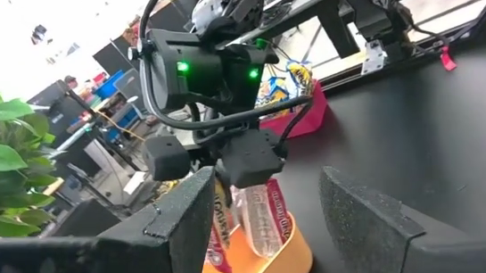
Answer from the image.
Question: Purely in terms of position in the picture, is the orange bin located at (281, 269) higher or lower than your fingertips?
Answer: lower

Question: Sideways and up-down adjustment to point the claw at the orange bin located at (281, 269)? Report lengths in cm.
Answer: 3.9 centimeters to the right and 23.2 centimeters down

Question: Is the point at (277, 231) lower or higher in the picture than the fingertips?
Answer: lower

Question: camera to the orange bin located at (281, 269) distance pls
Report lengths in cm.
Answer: 35.8 centimeters

